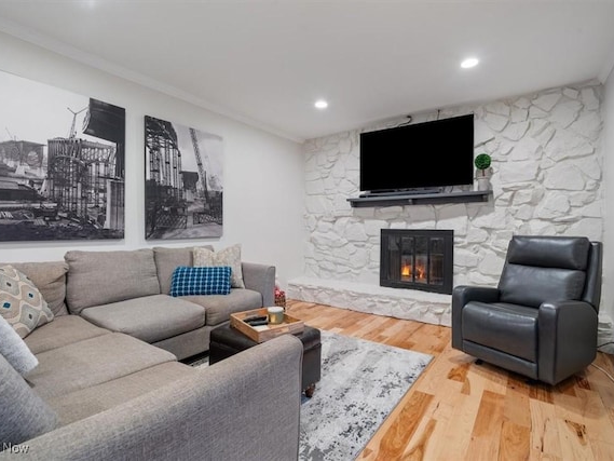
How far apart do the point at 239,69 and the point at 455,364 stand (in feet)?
9.90

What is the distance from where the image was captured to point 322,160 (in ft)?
15.6

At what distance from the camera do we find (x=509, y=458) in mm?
1474

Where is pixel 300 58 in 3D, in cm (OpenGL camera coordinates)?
(-5, 139, -258)

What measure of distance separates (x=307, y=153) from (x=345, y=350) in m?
3.15

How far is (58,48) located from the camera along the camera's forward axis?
241 cm

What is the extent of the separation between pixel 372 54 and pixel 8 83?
8.49 feet

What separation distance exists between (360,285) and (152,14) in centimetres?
351

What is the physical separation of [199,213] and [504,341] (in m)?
2.97

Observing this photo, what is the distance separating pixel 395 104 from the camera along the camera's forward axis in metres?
3.53

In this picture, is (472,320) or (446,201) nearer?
(472,320)

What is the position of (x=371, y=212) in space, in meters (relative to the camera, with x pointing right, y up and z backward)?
(0.89, 0.25, -4.31)

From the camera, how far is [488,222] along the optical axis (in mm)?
3425

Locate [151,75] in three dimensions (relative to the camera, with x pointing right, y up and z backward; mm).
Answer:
(-1401, 1403, -2898)

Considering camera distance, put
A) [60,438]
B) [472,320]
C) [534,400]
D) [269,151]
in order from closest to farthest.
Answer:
[60,438], [534,400], [472,320], [269,151]

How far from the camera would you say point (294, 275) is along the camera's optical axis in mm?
4791

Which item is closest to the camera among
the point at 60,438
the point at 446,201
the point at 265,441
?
the point at 60,438

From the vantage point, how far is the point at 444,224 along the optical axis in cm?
373

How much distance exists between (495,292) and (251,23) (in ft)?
9.15

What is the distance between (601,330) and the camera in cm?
263

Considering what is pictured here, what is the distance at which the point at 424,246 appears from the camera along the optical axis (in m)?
3.86

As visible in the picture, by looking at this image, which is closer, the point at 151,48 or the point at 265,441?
the point at 265,441
